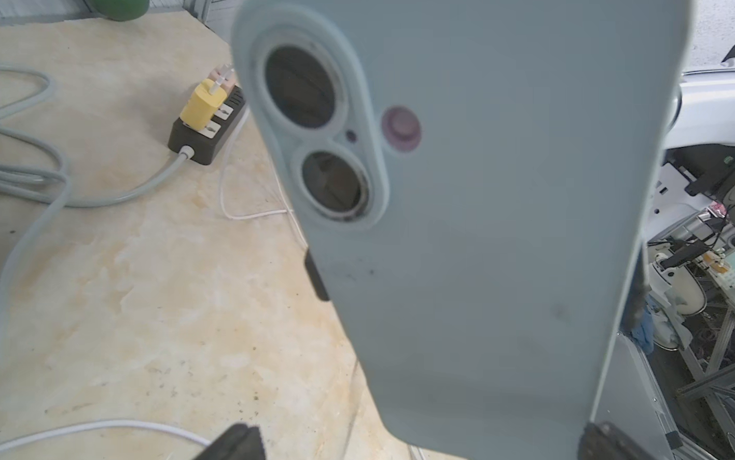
[request] From the camera, how far is pixel x=555, y=244? Use inches.
[reply] around 2.7 inches
[request] From the camera, how far is pixel x=36, y=213? Use inches.
[reply] around 13.1 inches
[request] From the camera, how far is pixel x=596, y=360? Use inches.
[reply] around 3.3 inches
[request] From the camera, how far is pixel x=214, y=236? Use inches.
[reply] around 15.9 inches
[request] From the camera, how far is pixel x=562, y=187? Use inches.
[reply] around 2.4 inches
[request] From the camera, how far is pixel x=89, y=188? Use inches.
[reply] around 14.5 inches
